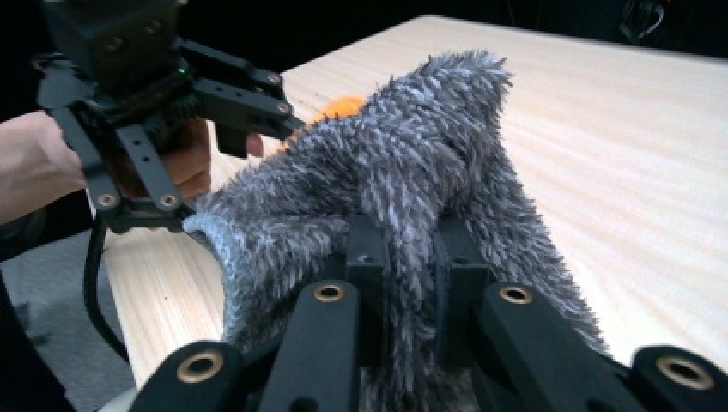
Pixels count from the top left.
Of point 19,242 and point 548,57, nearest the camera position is point 19,242.
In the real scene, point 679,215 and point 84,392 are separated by 52 in, point to point.
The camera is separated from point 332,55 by 23 in.
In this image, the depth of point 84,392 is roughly 40 in.
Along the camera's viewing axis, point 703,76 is 15 in out.
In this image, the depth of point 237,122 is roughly 8 in.
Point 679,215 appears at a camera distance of 10 in.
